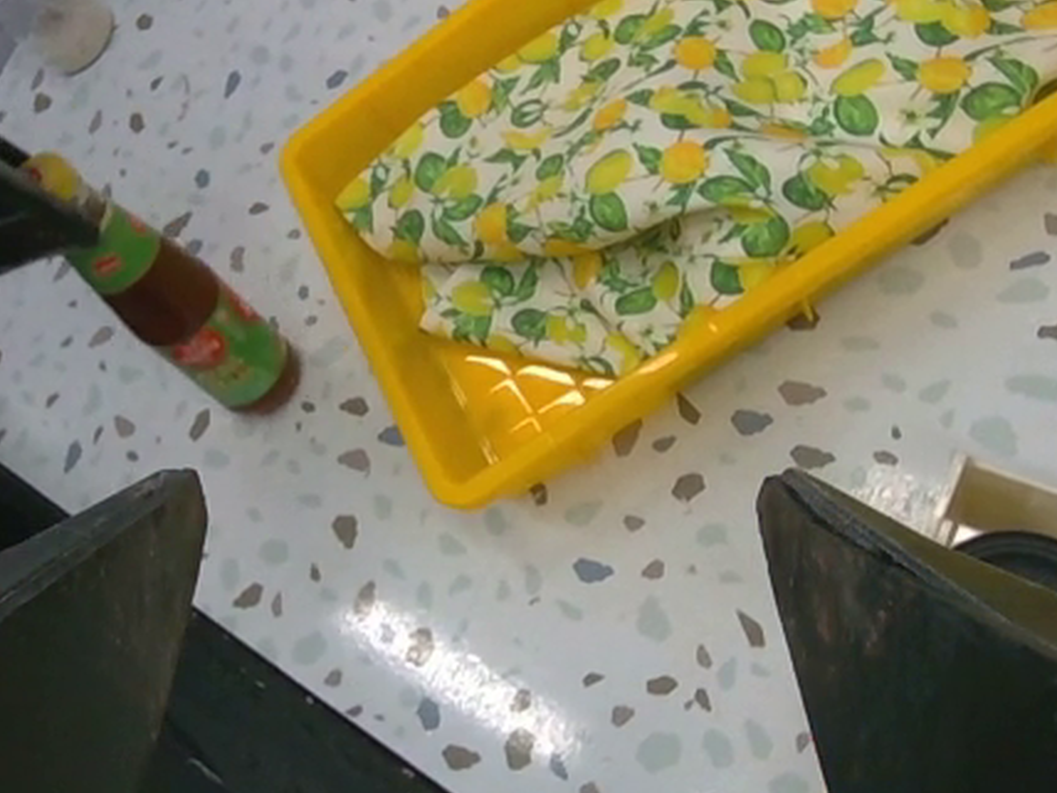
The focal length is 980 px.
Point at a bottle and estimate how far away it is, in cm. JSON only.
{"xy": [174, 302], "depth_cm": 48.7}
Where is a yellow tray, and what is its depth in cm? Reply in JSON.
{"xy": [492, 421], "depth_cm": 50.7}
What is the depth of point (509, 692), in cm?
46.2
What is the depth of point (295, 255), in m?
0.602
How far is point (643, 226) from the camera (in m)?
0.444
